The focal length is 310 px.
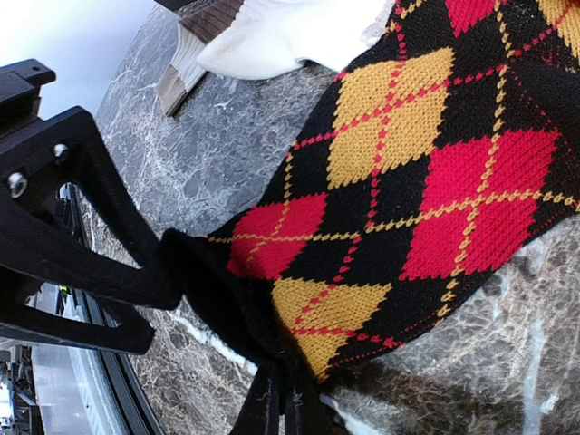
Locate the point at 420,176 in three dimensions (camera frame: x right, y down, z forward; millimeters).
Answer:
(37, -11, 76)

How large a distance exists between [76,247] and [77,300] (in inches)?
11.59

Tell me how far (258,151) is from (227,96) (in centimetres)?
5.7

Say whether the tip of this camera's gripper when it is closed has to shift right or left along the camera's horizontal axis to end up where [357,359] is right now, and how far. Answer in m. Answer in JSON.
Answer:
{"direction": "right", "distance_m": 0.020}

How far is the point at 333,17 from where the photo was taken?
119 millimetres

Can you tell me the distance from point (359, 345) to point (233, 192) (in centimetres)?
9.3

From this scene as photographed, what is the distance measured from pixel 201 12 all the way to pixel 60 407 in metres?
0.503

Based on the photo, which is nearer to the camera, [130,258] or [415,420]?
[415,420]

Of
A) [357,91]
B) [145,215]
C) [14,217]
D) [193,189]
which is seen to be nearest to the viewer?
[14,217]

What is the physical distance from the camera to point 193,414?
12.7 centimetres

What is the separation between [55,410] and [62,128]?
49.0 centimetres

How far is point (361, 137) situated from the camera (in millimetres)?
86

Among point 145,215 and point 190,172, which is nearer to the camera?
point 190,172

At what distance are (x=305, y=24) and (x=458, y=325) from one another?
0.138 metres

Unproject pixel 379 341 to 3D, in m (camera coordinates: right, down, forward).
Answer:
(0.026, 0.033, 0.075)

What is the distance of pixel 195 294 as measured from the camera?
0.107m

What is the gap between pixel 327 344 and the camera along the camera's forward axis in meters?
0.082

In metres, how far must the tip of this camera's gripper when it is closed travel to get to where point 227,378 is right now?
0.037

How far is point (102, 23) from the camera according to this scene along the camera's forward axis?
0.477 m

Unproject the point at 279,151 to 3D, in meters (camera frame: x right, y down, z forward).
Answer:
(-0.001, -0.028, 0.131)

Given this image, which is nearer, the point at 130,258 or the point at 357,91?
the point at 357,91

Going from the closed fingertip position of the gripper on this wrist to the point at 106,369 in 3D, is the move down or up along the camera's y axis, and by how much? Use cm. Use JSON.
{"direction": "down", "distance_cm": 7.4}

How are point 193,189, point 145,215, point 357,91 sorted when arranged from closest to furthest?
point 357,91 < point 193,189 < point 145,215

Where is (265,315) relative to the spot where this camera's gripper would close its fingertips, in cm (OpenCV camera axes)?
(-0.6, -2.0, 0.6)

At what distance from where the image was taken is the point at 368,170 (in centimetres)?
8.6

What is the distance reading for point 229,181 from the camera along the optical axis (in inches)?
5.85

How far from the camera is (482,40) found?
6.5cm
